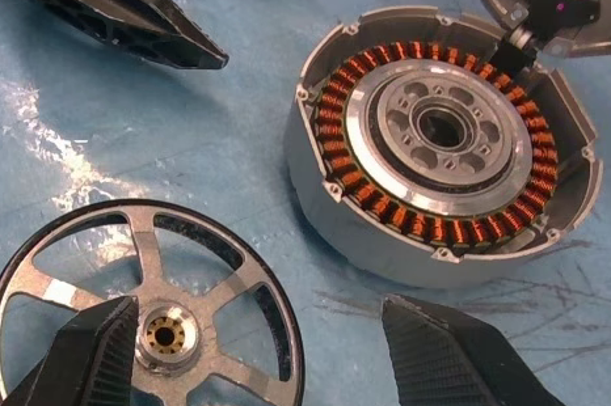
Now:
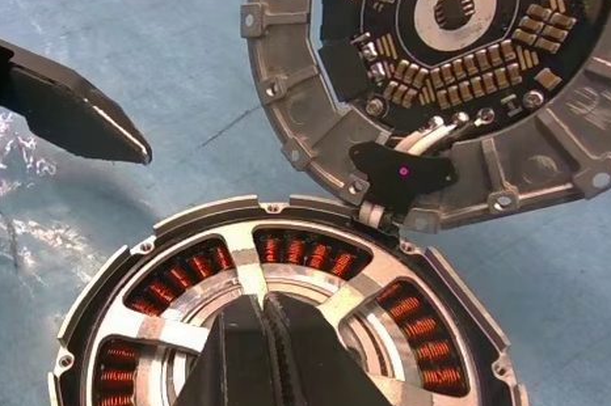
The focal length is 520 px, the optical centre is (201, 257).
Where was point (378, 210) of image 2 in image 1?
[527, 35]
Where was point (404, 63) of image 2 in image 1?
out of view
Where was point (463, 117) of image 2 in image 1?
out of view
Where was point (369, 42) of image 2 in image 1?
out of view
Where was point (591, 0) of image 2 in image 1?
out of view
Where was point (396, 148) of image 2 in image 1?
out of view
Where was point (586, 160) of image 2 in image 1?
out of view
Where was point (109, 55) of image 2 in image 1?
out of view
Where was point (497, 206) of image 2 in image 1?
out of view
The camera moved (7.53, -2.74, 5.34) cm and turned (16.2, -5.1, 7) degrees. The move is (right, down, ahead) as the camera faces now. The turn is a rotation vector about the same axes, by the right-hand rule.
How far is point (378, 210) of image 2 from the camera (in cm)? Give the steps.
Same point in image 1: (527, 35)
Lens distortion: small
Corrected for the turn = (527, 35) rotated by (-16.2, 5.1, -7) degrees = (542, 148)
Disparity in x = 542 − 378 = 164 px
Pixels from centre = 542 − 201 = 341 px
Depth = (focal length × move right − pixels from centre × move ahead) ÷ disparity = (520 × 7.53 − 341 × 5.34) ÷ 164 = (3915.6 − 1820.94) ÷ 164 = 2094.66 ÷ 164 = 12.8 cm
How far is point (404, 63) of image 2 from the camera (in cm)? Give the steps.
Same point in image 1: out of view, so can't triangulate
Depth by eye ≈ 11.4 cm
